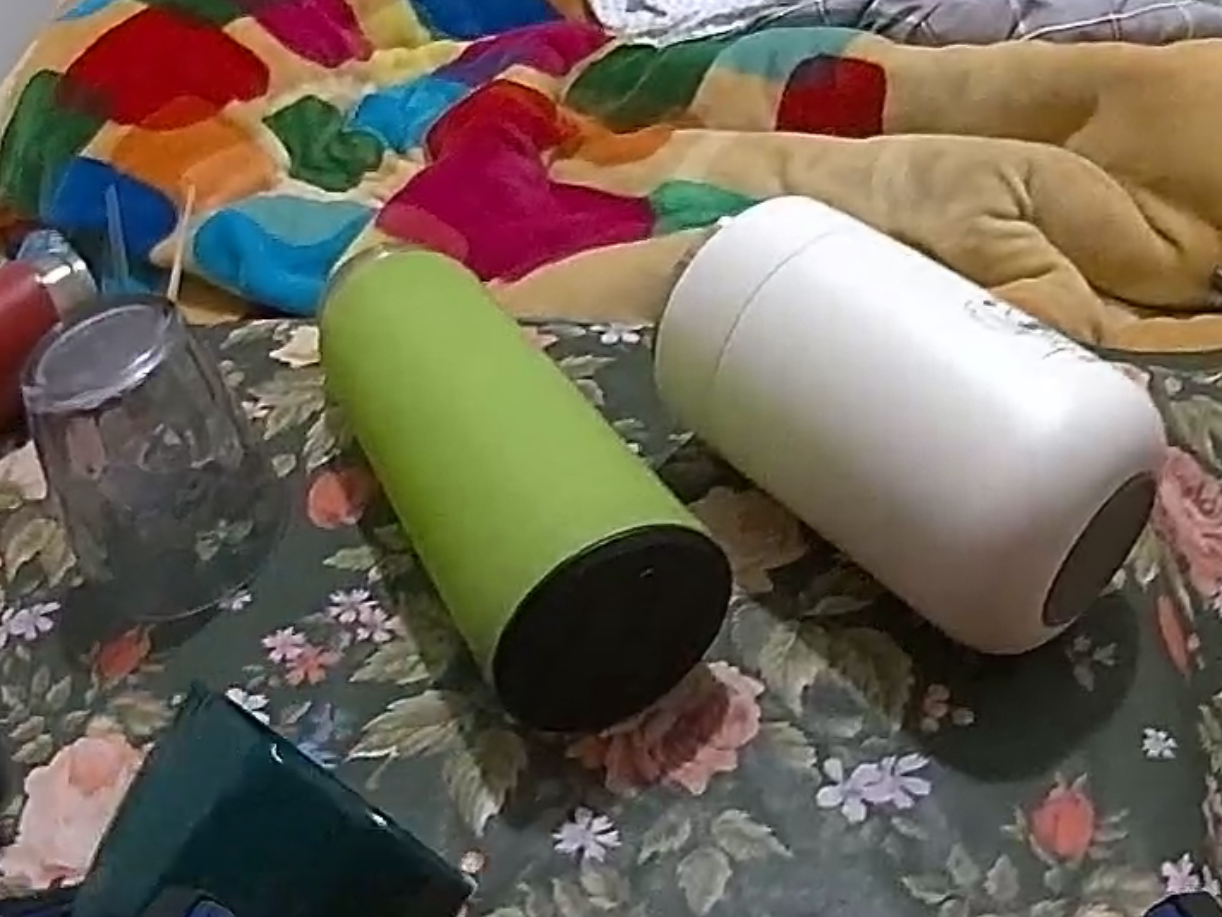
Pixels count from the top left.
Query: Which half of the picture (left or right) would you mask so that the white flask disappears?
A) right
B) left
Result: A
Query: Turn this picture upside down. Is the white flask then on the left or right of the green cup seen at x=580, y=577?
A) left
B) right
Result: A
